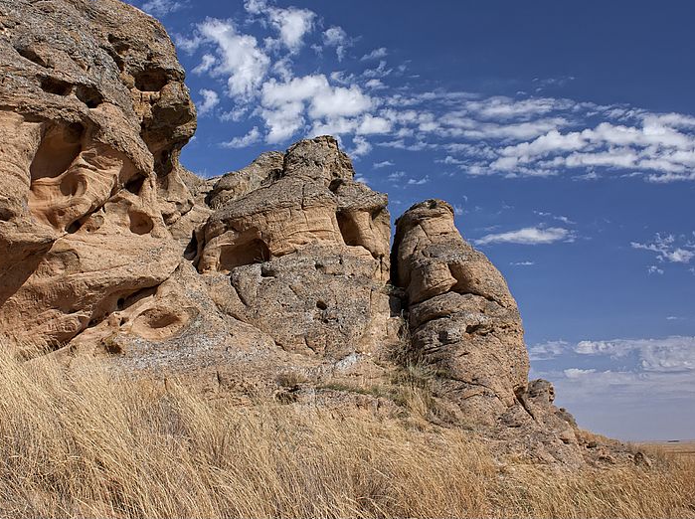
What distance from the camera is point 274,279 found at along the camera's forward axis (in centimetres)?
1308

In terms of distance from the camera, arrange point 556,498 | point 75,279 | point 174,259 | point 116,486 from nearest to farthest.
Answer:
point 116,486
point 556,498
point 75,279
point 174,259

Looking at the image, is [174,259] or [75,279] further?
[174,259]

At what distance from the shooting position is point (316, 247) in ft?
46.6

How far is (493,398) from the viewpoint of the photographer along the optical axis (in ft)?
36.9

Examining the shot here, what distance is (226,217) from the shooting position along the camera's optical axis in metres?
14.8

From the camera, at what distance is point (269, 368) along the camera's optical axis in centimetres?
1068

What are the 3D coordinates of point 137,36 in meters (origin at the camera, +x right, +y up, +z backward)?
(-4.84, 5.14, -13.95)

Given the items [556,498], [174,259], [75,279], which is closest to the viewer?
[556,498]

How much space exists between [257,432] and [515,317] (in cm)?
766

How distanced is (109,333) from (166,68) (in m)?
7.05

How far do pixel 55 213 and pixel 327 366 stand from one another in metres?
5.42

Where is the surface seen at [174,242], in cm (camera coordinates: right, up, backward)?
(-350, 35, -1225)

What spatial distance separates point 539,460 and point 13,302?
28.2ft

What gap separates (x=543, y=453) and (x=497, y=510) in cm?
449

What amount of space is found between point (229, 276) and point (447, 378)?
5.25 m

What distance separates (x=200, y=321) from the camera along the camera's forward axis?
1105cm

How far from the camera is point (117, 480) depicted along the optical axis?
16.6ft

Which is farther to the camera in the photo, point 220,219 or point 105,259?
point 220,219

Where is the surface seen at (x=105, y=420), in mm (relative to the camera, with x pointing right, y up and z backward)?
(-2451, -1629, -6099)

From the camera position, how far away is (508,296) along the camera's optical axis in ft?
43.8

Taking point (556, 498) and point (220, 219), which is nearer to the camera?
point (556, 498)

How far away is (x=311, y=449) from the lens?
6532 mm
